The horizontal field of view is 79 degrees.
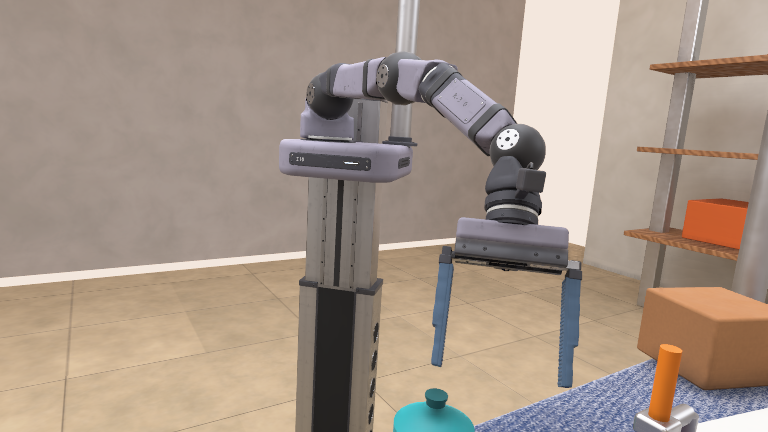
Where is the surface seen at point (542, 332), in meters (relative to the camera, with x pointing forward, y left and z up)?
(2.941, -0.996, -0.732)

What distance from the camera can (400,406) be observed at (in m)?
2.051

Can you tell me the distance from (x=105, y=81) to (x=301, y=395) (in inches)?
122.47

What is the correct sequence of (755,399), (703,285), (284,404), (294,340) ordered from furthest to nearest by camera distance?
(703,285)
(294,340)
(284,404)
(755,399)

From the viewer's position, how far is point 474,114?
0.644 metres

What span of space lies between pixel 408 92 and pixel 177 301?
9.192 ft

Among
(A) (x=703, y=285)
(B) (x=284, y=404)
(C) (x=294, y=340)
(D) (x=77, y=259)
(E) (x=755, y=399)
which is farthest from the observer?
(A) (x=703, y=285)

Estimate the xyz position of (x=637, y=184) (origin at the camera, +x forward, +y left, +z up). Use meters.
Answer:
(4.209, -2.279, 0.283)

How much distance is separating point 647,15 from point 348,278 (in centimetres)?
414.8

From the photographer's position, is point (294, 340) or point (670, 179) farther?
point (670, 179)

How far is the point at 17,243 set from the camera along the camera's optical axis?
3.311m

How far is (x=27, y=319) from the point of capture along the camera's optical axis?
8.767 feet

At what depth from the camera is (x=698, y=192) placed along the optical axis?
3.791 meters

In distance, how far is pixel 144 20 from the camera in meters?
3.470

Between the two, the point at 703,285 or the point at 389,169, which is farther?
the point at 703,285

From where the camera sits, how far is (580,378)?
239.4 cm

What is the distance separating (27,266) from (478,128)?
3.868 metres

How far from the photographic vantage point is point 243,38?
12.666 feet

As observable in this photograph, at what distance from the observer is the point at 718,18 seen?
361.9 centimetres

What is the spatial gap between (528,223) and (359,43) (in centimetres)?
421.1

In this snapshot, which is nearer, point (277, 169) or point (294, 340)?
point (294, 340)

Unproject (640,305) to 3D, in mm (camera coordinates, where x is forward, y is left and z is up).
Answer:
(3524, -1931, -674)

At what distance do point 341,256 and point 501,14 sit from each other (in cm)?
487.2
